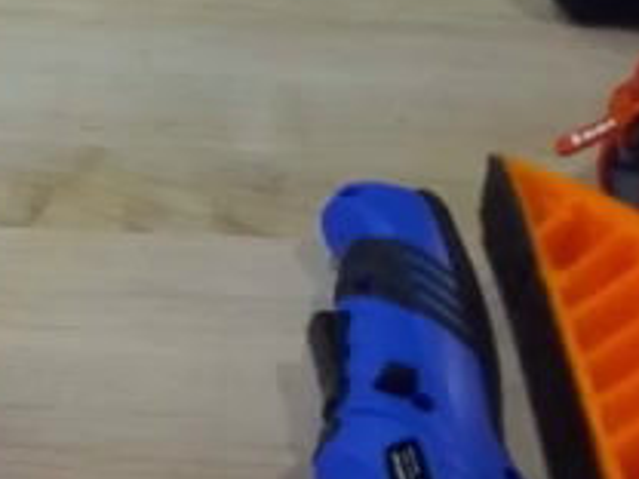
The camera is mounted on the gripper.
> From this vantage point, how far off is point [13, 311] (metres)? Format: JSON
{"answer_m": 0.371}
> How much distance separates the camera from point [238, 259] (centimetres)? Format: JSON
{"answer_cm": 39.5}
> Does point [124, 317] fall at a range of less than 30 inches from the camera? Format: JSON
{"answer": true}
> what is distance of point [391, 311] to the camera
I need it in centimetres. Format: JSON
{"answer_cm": 33.2}
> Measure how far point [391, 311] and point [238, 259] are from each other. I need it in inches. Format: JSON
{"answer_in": 3.2}
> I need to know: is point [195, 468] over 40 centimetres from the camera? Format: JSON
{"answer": false}
